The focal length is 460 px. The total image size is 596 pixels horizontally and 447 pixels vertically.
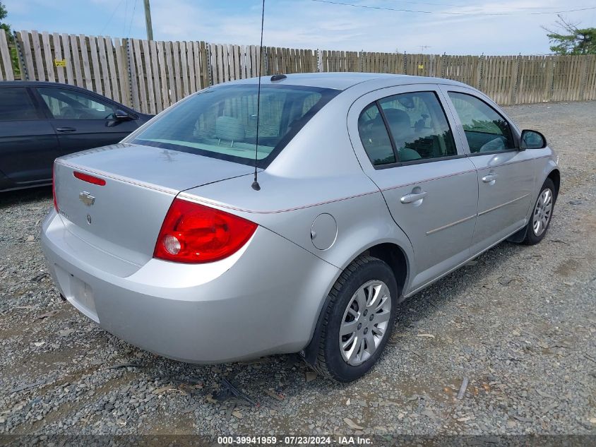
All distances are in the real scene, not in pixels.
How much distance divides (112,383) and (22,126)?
15.0 feet

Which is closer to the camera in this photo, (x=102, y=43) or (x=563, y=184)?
(x=563, y=184)

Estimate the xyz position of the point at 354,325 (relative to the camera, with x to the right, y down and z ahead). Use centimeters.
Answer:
(30, 54, 247)

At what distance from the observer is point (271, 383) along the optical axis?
8.39 feet

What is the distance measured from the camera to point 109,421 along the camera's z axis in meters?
2.24

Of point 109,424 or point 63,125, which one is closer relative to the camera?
point 109,424

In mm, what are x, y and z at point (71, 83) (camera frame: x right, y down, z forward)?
(-4375, -2703, 8980)

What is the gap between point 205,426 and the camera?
87.8 inches

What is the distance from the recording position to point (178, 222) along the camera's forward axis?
1.95m

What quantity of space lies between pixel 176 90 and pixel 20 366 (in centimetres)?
880

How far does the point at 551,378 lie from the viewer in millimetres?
2604

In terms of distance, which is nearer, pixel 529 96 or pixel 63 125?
pixel 63 125

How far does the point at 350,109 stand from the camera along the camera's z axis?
253 centimetres

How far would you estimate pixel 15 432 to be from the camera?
7.14 ft

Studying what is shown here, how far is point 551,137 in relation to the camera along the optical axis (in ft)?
38.3

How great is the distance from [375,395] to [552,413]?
881 millimetres

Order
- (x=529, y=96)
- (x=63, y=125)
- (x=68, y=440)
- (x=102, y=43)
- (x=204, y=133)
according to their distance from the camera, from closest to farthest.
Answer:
1. (x=68, y=440)
2. (x=204, y=133)
3. (x=63, y=125)
4. (x=102, y=43)
5. (x=529, y=96)

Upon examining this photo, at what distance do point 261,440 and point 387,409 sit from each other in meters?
0.66

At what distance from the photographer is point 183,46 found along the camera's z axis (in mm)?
10478

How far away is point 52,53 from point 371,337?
8.79 meters

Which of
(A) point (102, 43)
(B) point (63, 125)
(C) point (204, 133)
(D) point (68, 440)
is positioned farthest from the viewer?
(A) point (102, 43)

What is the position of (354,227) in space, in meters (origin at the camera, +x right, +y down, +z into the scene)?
(0.28, 0.02, 2.31)

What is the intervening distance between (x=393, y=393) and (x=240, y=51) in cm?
1070
